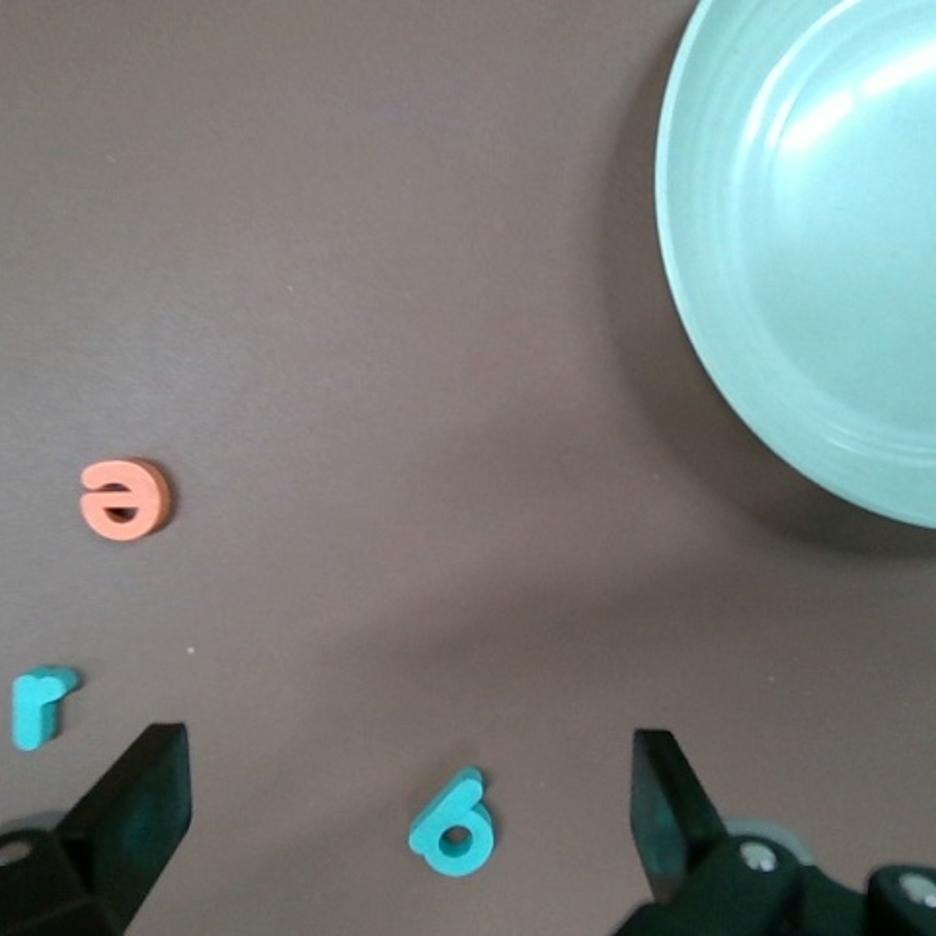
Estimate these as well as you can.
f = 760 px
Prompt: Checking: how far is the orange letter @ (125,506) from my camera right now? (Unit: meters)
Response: Roughly 0.234 m from the viewpoint.

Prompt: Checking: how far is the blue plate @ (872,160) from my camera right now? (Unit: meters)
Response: Roughly 0.226 m from the viewpoint.

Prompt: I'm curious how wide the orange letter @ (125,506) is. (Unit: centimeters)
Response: Probably around 2.7 cm.

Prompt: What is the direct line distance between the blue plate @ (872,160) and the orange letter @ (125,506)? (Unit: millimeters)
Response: Around 252 mm.

